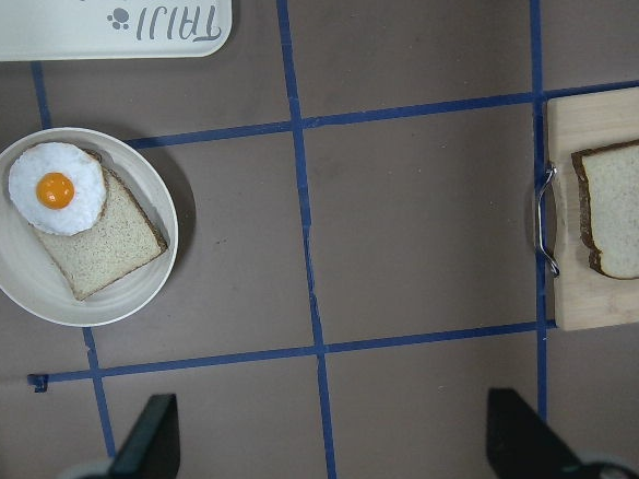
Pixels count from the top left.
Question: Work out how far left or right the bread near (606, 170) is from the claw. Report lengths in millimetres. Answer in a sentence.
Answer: The off-center distance of the bread near (606, 170) from the gripper centerline is 286 mm right.

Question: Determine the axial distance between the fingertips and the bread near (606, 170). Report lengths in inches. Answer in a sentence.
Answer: The remaining forward travel before the fingers are even with the bread near (606, 170) is 13.0 in.

